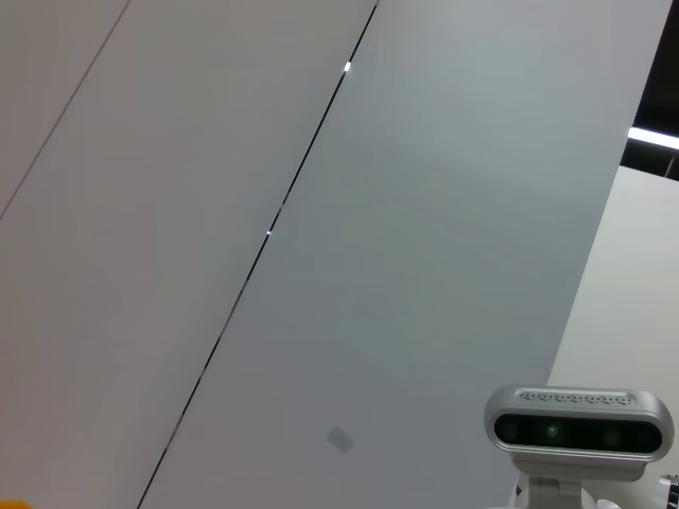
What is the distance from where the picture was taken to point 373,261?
83.5 cm

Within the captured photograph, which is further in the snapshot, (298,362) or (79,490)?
(298,362)

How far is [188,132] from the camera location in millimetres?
637

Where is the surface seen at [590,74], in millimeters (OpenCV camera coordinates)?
(343, -243, 869)

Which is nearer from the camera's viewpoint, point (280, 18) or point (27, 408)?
point (27, 408)

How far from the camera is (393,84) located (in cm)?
90.7

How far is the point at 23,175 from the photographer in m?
0.48

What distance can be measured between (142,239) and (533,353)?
18.40 inches

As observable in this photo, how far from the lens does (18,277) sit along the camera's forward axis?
1.641 feet

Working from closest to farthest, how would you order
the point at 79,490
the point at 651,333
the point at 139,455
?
1. the point at 79,490
2. the point at 139,455
3. the point at 651,333

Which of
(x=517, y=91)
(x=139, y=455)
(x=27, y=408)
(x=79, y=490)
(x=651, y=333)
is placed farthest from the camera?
(x=651, y=333)

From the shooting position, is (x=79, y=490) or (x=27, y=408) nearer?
(x=27, y=408)

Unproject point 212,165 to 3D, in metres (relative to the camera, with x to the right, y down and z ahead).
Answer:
(-0.129, -0.098, 0.695)

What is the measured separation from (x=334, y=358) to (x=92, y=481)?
301mm

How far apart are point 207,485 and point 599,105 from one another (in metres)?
0.69

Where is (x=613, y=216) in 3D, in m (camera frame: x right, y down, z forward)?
(1.046, -0.148, 2.425)

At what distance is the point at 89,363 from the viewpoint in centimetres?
61.2

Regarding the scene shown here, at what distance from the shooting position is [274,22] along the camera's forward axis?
71.4cm

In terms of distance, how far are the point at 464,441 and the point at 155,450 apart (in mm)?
366

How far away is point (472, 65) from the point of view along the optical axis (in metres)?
0.90

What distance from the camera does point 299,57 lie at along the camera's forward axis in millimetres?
790

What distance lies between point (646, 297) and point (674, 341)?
17.5 cm

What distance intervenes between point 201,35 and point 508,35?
483mm
